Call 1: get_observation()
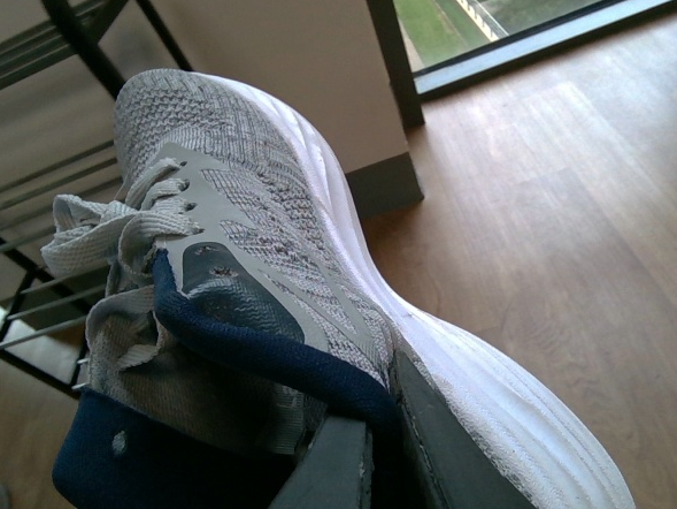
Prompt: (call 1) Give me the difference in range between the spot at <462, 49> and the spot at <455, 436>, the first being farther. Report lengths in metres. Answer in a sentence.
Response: The front-to-back separation from the spot at <455, 436> back to the spot at <462, 49> is 0.971 m.

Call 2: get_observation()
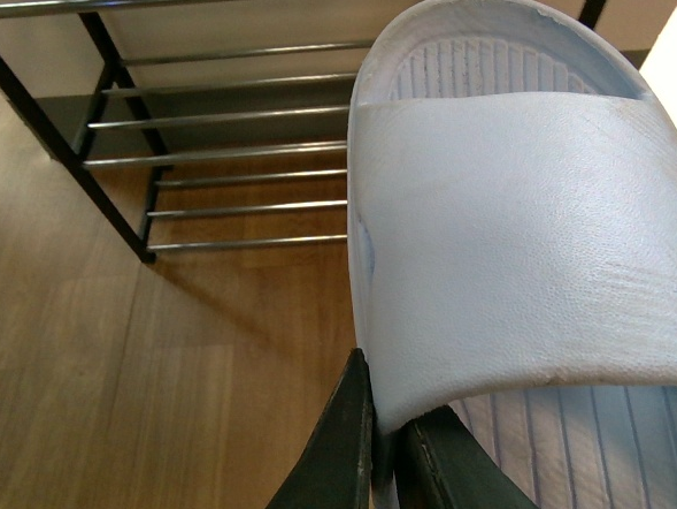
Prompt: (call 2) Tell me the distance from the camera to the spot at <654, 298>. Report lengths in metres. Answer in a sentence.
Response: Relative to the camera, the spot at <654, 298> sits at a depth of 0.071 m.

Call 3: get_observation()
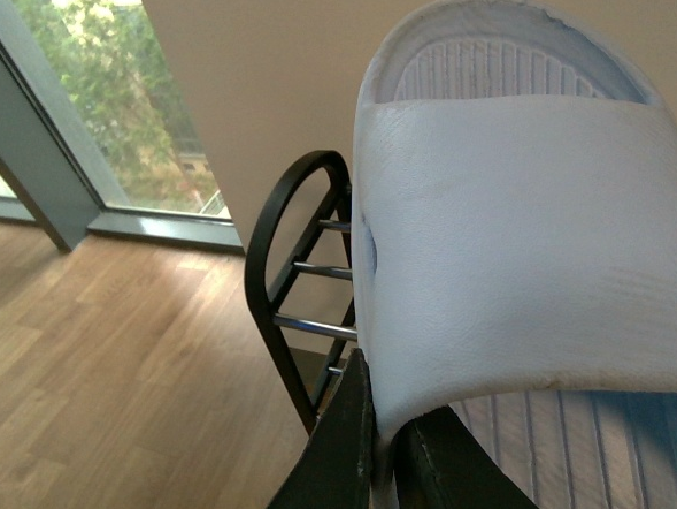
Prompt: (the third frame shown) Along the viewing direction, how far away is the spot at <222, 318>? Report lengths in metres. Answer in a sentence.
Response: The spot at <222, 318> has a depth from the camera of 1.069 m.

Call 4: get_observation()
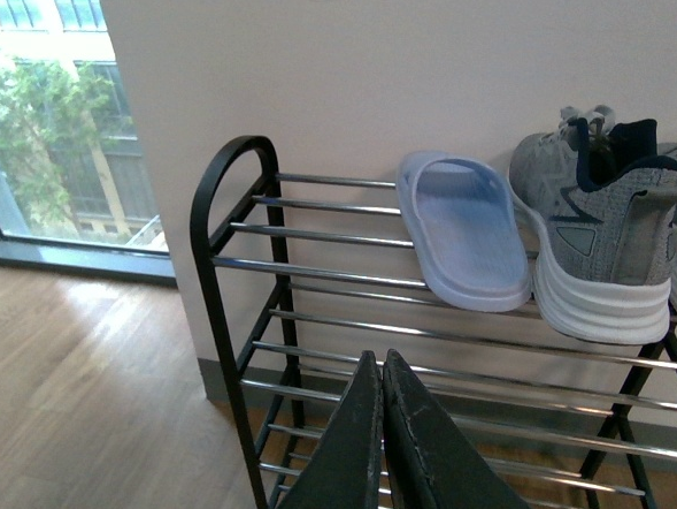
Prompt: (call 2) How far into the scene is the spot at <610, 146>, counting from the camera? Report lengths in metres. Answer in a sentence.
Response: By my estimate, the spot at <610, 146> is 0.091 m from the camera.

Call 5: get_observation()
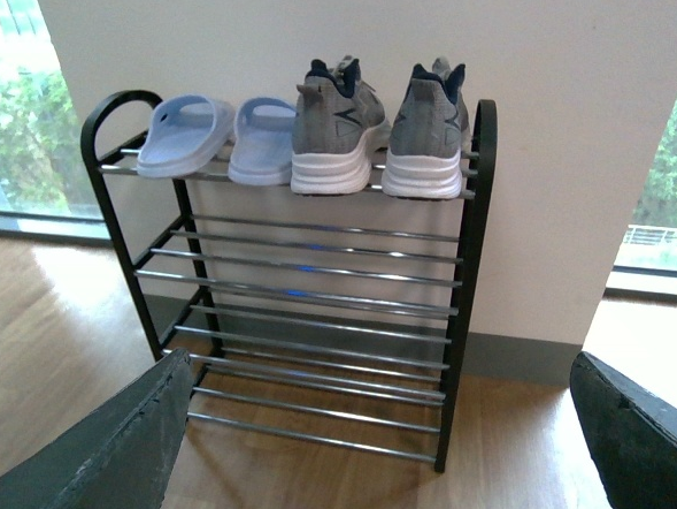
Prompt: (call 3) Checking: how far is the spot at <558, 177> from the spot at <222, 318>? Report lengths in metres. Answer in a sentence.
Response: The actual distance between the spot at <558, 177> and the spot at <222, 318> is close to 1.044 m.

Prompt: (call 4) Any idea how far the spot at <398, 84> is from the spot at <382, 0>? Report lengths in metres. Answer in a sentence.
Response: The distance separating the spot at <398, 84> and the spot at <382, 0> is roughly 0.078 m.

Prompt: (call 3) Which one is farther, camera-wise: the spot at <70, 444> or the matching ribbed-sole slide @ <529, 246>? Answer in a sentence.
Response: Between the spot at <70, 444> and the matching ribbed-sole slide @ <529, 246>, the object deeper in the scene is the spot at <70, 444>.

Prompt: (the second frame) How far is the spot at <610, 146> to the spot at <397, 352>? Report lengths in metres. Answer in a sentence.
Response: The segment joining the spot at <610, 146> and the spot at <397, 352> has a length of 0.061 m.

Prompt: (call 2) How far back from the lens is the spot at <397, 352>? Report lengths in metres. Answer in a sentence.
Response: The distance from the camera to the spot at <397, 352> is 0.075 m.

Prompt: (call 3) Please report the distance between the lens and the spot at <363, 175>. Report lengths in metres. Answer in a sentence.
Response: Measured from the camera, the spot at <363, 175> is 0.106 m away.

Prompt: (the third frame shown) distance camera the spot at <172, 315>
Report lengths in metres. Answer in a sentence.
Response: Seen from the camera, the spot at <172, 315> lies at a depth of 1.110 m.

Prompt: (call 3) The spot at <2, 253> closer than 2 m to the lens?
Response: yes

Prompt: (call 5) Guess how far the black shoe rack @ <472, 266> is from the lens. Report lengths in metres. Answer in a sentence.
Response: Measured from the camera, the black shoe rack @ <472, 266> is 0.515 m away.

